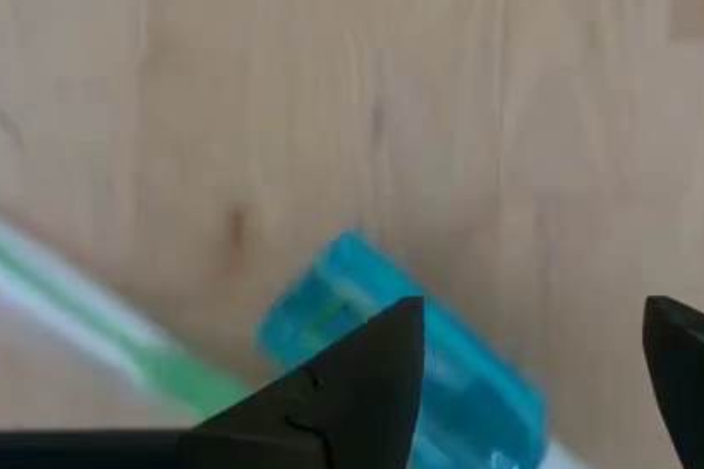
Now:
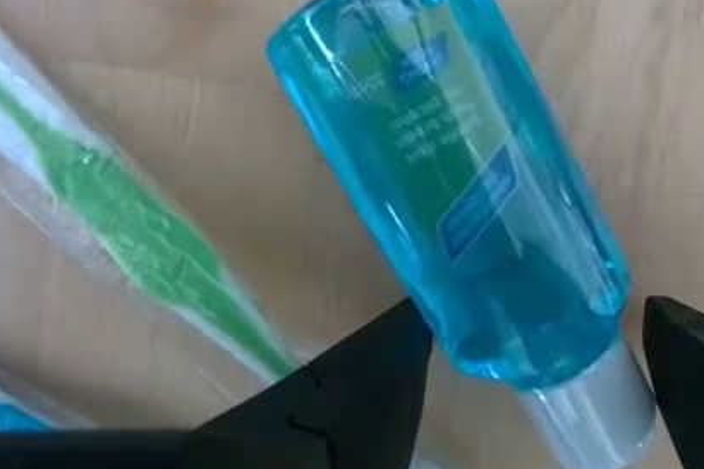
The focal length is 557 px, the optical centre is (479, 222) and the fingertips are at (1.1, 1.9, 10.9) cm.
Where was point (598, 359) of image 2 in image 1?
[542, 462]
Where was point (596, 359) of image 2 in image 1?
[541, 462]
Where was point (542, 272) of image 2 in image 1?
[485, 412]
